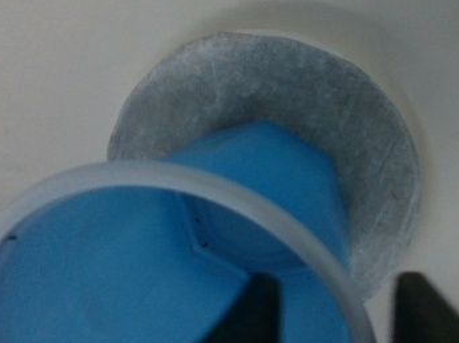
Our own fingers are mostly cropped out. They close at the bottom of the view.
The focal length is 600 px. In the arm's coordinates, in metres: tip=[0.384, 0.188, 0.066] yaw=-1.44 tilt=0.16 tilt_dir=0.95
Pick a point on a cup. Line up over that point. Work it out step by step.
Cup: at (128, 283)
Where the gripper would land: (342, 242)
Error right in the picture ≈ -0.057 m
Error up in the picture ≈ -0.011 m
Picture right, in the arm's axes = (cos(yaw), sin(yaw)) = (cos(-1.44), sin(-1.44)) = (0.130, -0.991)
Picture up, in the arm's axes = (-sin(yaw), cos(yaw)) = (0.991, 0.130)
Move = error right * picture right + error up * picture up = -0.057 * (0.130, -0.991) + (-0.011) * (0.991, 0.130) = (-0.018, 0.055) m
Goal = tip + move = (0.384, 0.188) + (-0.018, 0.055) = (0.366, 0.243) m
Length of the move = sqrt((-0.018)^2 + 0.055^2) = 0.058 m
Lined up before moving (within 0.02 m)? 0.058 >= 0.02, so no
